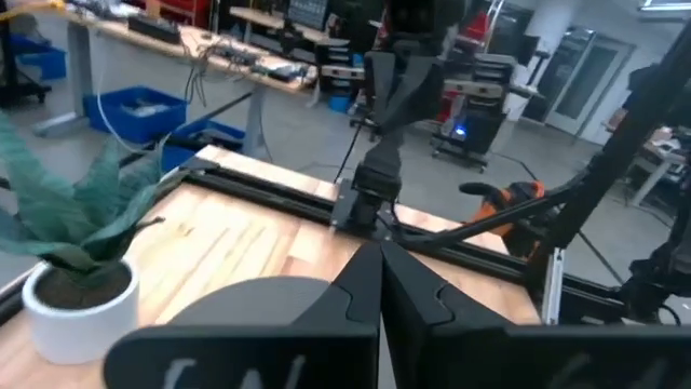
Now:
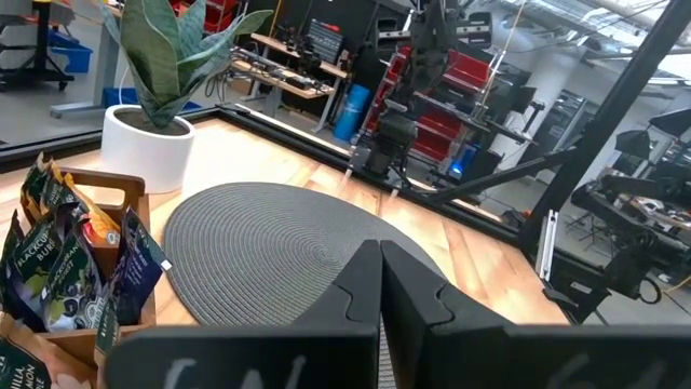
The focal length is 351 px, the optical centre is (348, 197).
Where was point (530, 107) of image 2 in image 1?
[534, 57]
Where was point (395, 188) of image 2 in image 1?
[385, 240]
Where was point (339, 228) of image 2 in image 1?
hidden
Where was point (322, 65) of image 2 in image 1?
[308, 36]
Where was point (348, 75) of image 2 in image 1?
[337, 42]
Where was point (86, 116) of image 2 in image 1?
[71, 131]
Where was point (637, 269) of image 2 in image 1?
[655, 296]
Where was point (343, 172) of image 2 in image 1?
[327, 228]
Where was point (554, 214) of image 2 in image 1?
[560, 252]
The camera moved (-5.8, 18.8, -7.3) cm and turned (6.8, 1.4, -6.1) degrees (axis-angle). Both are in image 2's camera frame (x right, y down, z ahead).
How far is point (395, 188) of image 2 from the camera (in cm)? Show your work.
In image 1: (385, 240)
Lens distortion: small
Without the rotation = (385, 240) rotated by (-6.8, -1.4, 6.1) degrees = (370, 286)
Shift in y = 286 - 188 = 98 px
Pixels from centre = 286 - 197 = 89 px
Depth = (focal length · move down - pixels from centre · move ahead) / shift = (351 · 18.8 - 89 · (-7.3)) / 98 = (6598.8 - (-649.7)) / 98 = 7248.5 / 98 = 74.0 cm
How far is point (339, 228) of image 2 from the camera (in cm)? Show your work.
In image 1: hidden, so can't triangulate
Depth ≈ 51.5 cm
